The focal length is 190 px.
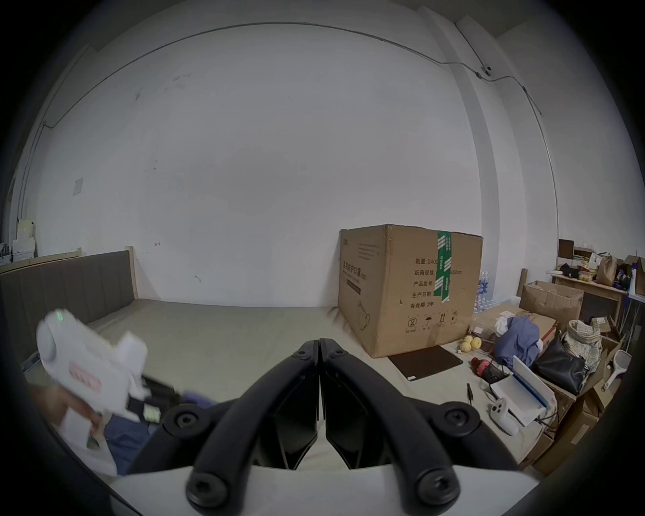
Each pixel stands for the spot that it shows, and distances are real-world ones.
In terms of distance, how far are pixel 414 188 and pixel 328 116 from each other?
79.3cm

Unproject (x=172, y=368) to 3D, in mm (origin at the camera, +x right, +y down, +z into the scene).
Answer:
(-509, 370, 441)

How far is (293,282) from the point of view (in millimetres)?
1167

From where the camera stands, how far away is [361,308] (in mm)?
801

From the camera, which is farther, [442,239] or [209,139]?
[209,139]

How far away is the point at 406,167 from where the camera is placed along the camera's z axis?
1.19 meters

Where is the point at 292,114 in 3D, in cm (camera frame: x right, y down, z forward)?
(-20.5, -97.0, 103.4)

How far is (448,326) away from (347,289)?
54.7 cm

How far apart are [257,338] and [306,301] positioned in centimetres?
49.0

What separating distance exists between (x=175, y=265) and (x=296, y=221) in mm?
864

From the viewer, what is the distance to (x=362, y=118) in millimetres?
1104

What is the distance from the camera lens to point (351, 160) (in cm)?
113.3

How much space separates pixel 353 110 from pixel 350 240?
0.97 meters

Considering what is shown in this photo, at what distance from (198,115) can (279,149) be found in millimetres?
726

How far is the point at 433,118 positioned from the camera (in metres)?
1.17

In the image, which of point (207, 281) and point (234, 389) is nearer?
point (234, 389)

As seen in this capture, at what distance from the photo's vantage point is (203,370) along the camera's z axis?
1.575 ft

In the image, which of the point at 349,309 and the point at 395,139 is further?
the point at 395,139

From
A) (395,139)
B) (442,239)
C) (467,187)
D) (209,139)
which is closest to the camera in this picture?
(442,239)

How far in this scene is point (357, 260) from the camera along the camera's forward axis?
34.59 inches

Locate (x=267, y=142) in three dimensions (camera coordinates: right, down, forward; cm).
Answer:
(-34.8, -73.7, 103.9)

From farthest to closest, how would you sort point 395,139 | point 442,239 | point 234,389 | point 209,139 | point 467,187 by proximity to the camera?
point 467,187, point 395,139, point 209,139, point 442,239, point 234,389

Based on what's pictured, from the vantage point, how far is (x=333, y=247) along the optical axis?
1.18 metres
